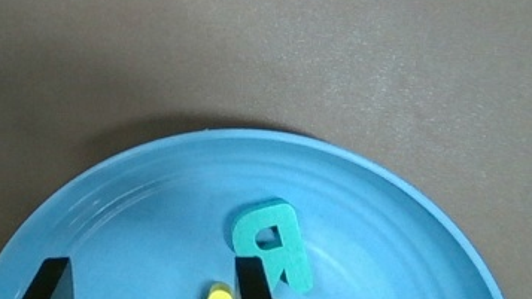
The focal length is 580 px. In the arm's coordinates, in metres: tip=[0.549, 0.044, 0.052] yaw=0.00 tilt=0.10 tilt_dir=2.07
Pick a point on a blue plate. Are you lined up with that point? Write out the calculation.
Blue plate: at (143, 222)
Spot straight below the gripper: (166, 232)
Error right in the image ≈ -0.008 m
Error up in the image ≈ 0.004 m
Image right, in the arm's axes = (cos(yaw), sin(yaw)) = (cos(0.00), sin(0.00)) = (1.000, 0.000)
Image up, in the arm's axes = (-sin(yaw), cos(yaw)) = (0.000, 1.000)
Move = error right × image right + error up × image up = -0.008 × (1.000, 0.000) + 0.004 × (0.000, 1.000) = (-0.008, 0.004) m
New position = tip + move = (0.549, 0.044) + (-0.008, 0.004) = (0.541, 0.048) m
Length of the move = √((-0.008)² + 0.004²) = 0.009 m
Lined up (within 0.02 m)? 0.009 < 0.02, so yes
